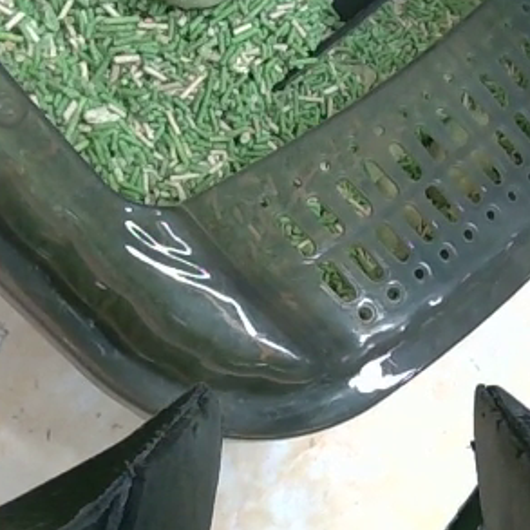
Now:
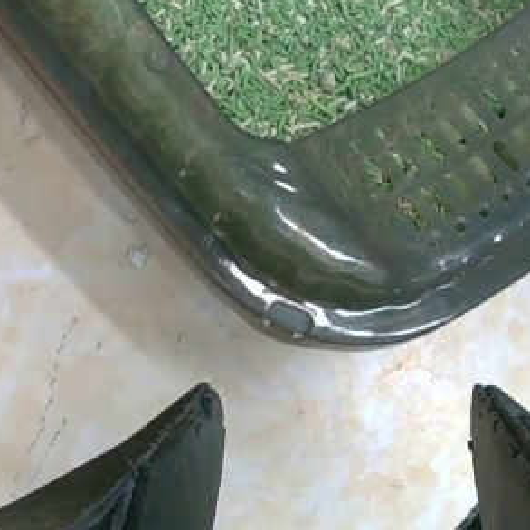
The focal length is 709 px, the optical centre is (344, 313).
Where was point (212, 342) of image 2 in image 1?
[89, 436]
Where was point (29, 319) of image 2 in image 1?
out of view
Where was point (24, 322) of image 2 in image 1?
out of view
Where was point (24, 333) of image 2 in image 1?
out of view
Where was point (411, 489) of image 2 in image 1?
out of view
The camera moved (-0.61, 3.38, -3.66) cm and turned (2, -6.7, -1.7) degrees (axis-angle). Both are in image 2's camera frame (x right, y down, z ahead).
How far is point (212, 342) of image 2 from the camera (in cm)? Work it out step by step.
Same point in image 1: (89, 436)
Lens distortion: small
Without the rotation = (89, 436) rotated by (-2, 6.7, 1.7) degrees = (174, 451)
Shift in y = 451 - 342 = 109 px
Pixels from centre = 451 - 313 = 138 px
Depth = (focal length * move down - pixels from centre * move ahead) / shift = (709 * 3.38 - 138 * (-3.66)) / 109 = (2396.42 - (-505.08)) / 109 = 2901.5 / 109 = 26.6 cm
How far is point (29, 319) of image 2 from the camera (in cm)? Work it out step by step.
Same point in image 1: out of view, so can't triangulate
Estimated depth ≈ 24.8 cm
